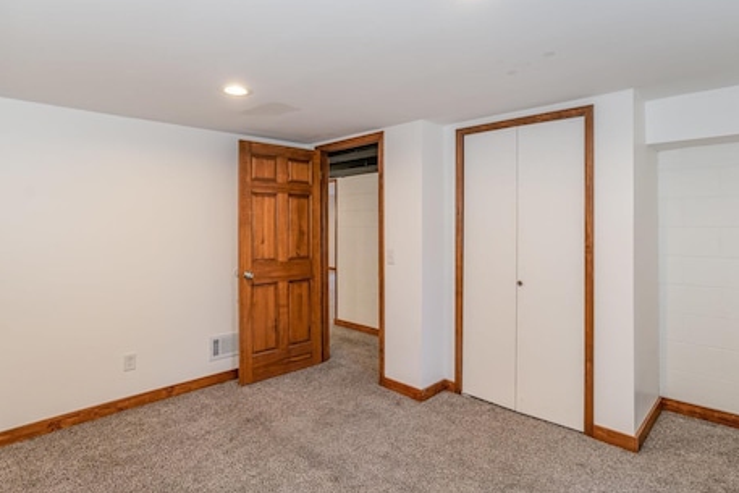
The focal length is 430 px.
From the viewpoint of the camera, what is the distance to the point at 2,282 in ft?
9.51

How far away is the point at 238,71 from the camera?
235 centimetres

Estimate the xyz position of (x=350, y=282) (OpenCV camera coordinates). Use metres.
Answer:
(-0.25, 0.48, 5.91)

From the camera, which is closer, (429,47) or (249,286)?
(429,47)

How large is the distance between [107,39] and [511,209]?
2.65 m

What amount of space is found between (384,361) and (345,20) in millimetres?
2827

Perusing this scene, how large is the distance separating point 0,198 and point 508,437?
12.0 ft

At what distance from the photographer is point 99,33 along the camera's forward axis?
1890mm

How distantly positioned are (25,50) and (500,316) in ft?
10.7

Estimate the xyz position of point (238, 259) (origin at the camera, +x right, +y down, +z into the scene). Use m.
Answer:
(-1.16, 0.11, 3.91)

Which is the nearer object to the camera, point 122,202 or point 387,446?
point 387,446

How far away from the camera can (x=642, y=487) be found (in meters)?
2.29

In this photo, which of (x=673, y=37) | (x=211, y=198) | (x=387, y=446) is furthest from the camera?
(x=211, y=198)

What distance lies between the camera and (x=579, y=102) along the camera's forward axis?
2.82 meters

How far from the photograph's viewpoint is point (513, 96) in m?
2.75

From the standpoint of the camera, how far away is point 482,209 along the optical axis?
341 centimetres

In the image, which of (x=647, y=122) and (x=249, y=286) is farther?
(x=249, y=286)

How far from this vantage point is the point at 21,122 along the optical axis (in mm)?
2939

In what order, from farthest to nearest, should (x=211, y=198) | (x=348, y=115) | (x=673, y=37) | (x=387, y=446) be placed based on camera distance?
1. (x=211, y=198)
2. (x=348, y=115)
3. (x=387, y=446)
4. (x=673, y=37)

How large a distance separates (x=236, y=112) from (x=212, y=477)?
7.84ft

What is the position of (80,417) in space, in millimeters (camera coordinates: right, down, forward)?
(-2048, 1214, 3192)

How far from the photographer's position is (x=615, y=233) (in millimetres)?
2703

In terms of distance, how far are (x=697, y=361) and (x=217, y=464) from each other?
3.36 m
